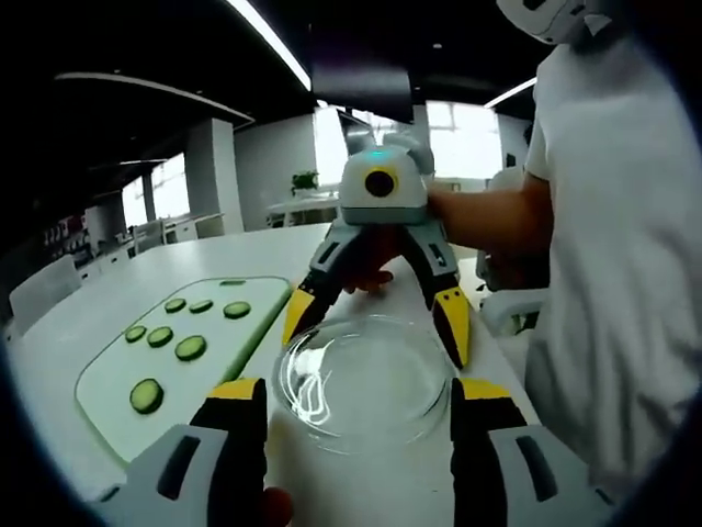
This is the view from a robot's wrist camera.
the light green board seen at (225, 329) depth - 0.185 m
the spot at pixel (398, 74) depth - 0.816 m
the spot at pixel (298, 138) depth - 4.047 m
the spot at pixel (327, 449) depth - 0.089 m
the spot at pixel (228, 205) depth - 3.774 m
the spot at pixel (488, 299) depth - 0.388 m
